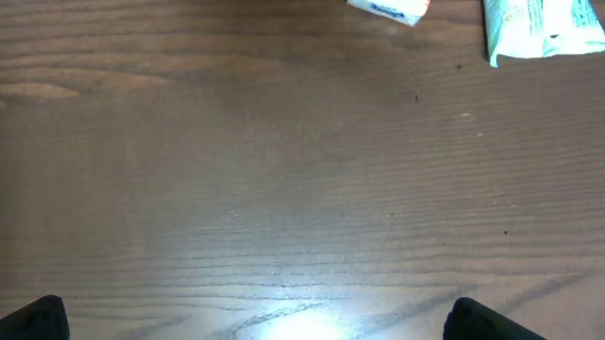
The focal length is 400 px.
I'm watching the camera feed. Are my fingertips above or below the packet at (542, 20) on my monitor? below
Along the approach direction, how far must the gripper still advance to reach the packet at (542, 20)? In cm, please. 22.1cm
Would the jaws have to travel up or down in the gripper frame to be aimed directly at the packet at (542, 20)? up
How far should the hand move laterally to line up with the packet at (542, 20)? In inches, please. right: 7.8in
